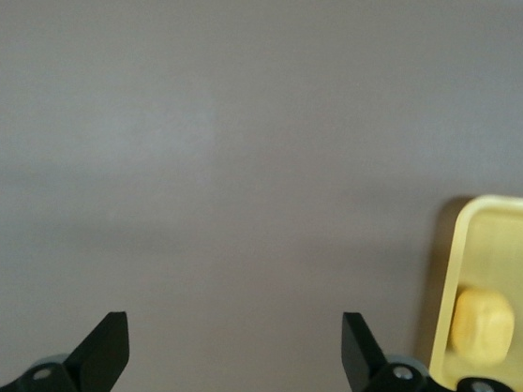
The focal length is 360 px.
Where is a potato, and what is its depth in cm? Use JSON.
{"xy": [483, 322], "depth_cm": 43.0}
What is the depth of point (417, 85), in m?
0.439
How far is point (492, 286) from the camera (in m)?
0.453
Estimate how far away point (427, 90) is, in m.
0.438
